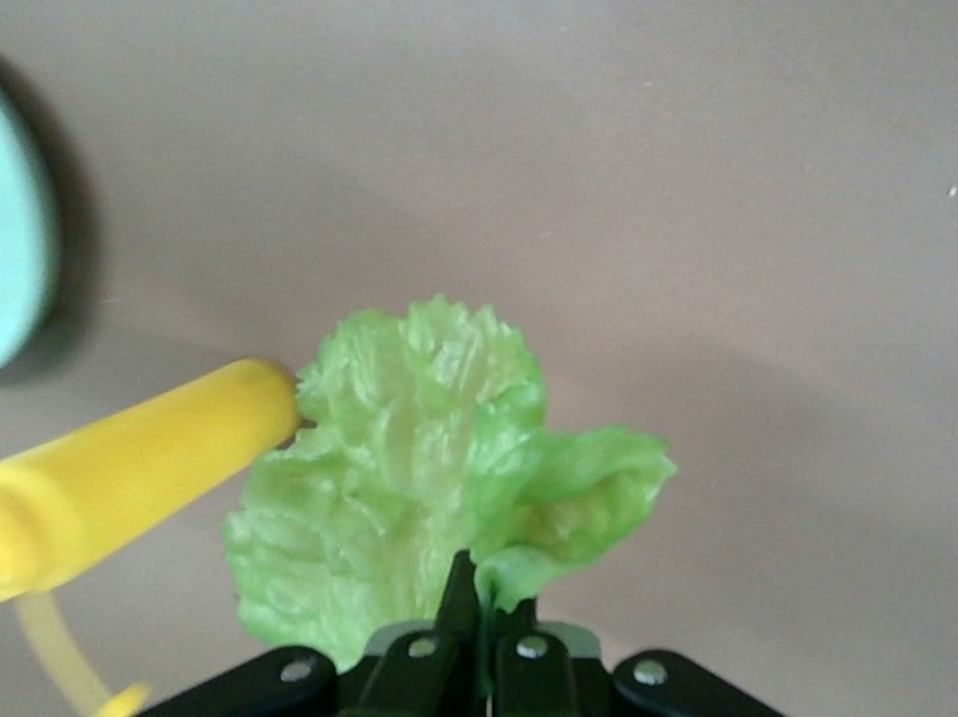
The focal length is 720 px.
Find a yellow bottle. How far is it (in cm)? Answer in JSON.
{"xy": [37, 516], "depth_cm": 23.1}
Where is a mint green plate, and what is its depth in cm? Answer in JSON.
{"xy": [0, 202], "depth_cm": 37.0}
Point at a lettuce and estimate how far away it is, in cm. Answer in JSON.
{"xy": [424, 457], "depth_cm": 17.5}
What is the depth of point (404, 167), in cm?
31.3
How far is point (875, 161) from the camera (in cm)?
26.3
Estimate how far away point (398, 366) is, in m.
0.181
